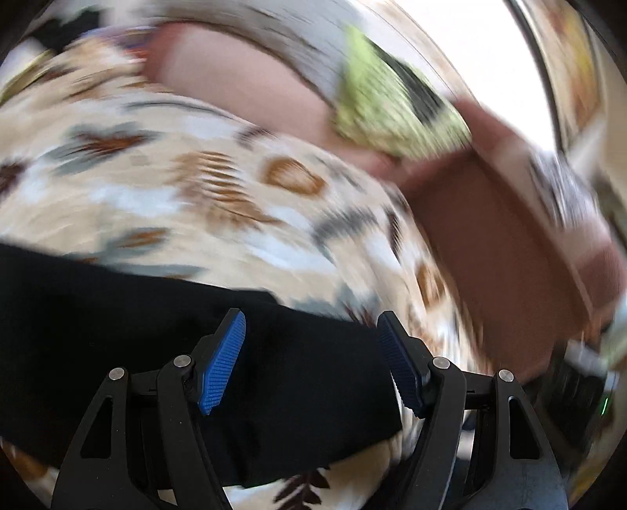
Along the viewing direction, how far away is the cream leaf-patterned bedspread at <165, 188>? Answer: 8.7 inches
